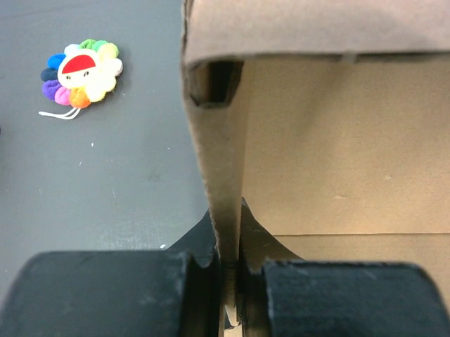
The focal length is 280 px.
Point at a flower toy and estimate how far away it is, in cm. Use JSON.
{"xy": [79, 77], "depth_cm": 22.6}
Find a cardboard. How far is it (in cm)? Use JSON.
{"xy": [336, 84], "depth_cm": 12.4}
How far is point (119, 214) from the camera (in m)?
0.22
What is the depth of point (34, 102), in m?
0.25
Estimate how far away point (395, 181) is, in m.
0.17
